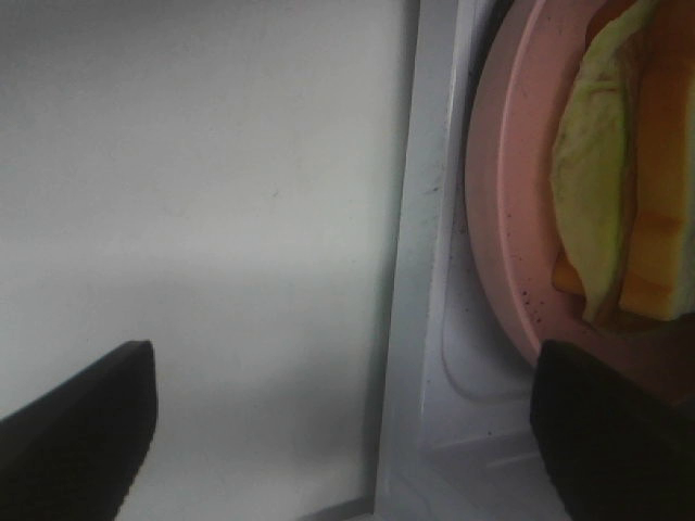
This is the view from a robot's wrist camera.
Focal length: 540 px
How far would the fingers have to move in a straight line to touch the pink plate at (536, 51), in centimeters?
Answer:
16.4
